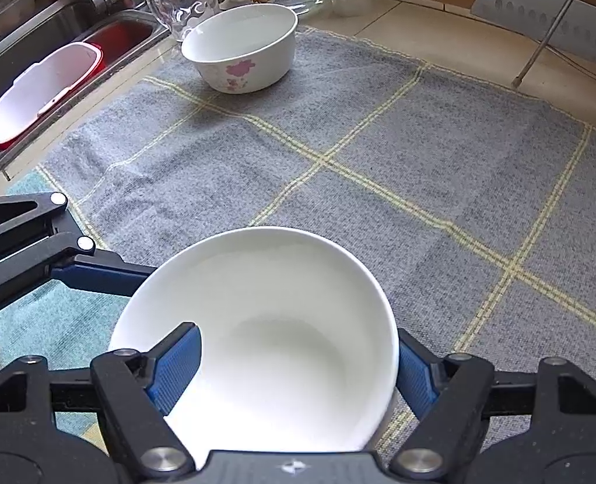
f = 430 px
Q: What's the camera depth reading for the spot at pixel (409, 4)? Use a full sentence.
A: The z-distance from the camera to the spot at pixel (409, 4) is 0.443 m.
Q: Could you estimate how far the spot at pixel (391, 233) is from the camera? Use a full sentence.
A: The spot at pixel (391, 233) appears at a camera distance of 0.266 m.
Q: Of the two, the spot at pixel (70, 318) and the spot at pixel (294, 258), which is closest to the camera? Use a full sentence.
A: Depth-wise, of the spot at pixel (70, 318) and the spot at pixel (294, 258), the nearer is the spot at pixel (294, 258).
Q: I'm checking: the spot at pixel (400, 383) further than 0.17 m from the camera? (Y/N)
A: N
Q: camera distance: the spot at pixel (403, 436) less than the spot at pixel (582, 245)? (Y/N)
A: Y
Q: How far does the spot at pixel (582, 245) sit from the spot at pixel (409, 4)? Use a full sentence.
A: Going straight from the spot at pixel (409, 4) to the spot at pixel (582, 245) covers 0.355 m.
